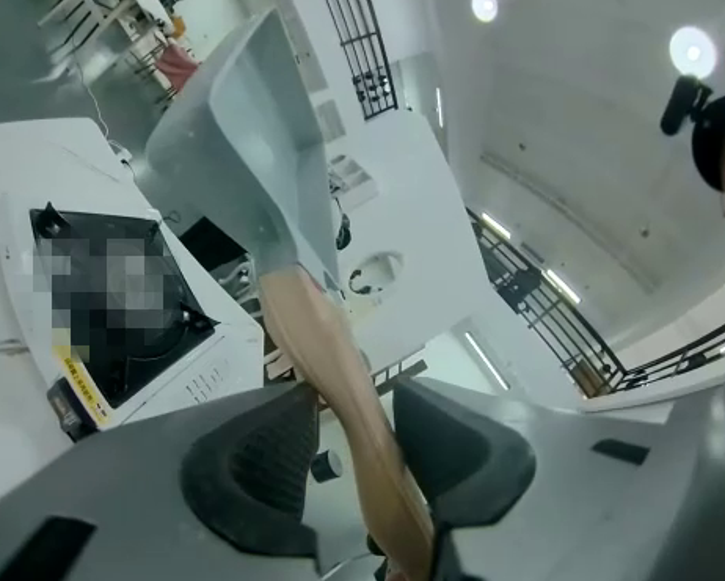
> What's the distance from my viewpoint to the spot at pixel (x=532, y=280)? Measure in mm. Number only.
3571
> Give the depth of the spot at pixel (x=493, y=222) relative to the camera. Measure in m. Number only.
6.311
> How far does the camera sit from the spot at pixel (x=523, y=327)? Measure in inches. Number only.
130.2
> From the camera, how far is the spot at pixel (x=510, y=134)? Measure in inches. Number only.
164.0
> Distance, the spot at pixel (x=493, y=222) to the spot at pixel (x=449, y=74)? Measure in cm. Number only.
415.9
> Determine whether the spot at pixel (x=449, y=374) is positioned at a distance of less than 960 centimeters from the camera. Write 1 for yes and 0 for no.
1
